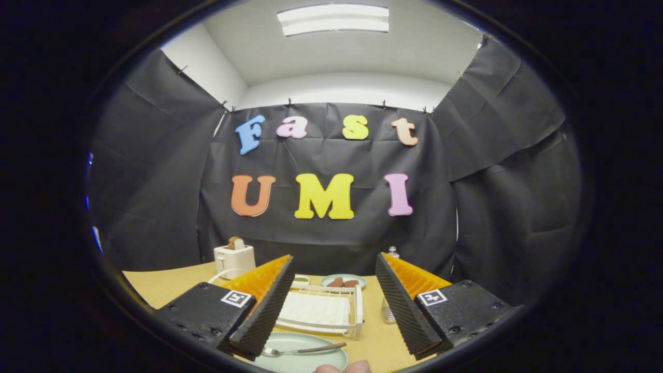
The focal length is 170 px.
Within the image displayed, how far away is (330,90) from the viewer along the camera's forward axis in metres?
1.520

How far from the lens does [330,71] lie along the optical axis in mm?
1650

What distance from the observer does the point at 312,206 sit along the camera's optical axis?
0.996m

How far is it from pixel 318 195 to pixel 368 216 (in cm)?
33.8

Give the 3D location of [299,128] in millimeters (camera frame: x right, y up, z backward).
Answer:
(-274, 518, -1135)

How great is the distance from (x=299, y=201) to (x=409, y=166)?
786 mm

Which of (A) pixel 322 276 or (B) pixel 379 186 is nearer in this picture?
(A) pixel 322 276

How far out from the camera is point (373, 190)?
40.87 inches

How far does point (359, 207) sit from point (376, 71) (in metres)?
2.071

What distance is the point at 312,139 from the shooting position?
3.680 ft

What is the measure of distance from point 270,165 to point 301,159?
0.219 m

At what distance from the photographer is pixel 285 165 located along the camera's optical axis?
1.056 m

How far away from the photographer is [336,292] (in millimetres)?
530

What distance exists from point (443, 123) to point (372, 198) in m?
0.949

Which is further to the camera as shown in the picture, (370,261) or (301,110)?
(301,110)

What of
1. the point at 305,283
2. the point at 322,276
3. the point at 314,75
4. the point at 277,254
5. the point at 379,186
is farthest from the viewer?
the point at 314,75

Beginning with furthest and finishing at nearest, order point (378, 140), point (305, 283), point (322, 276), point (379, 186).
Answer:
point (378, 140) → point (379, 186) → point (322, 276) → point (305, 283)

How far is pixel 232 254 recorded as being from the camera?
1.760 feet

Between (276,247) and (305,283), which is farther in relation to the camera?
(276,247)

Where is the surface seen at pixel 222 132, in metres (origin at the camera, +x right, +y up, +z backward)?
(-0.893, 0.517, -1.013)

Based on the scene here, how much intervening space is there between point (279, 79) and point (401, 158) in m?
2.017

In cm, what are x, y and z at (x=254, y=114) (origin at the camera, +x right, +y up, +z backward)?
(-68.5, 72.0, -113.1)

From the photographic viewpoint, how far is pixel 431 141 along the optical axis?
3.745 feet
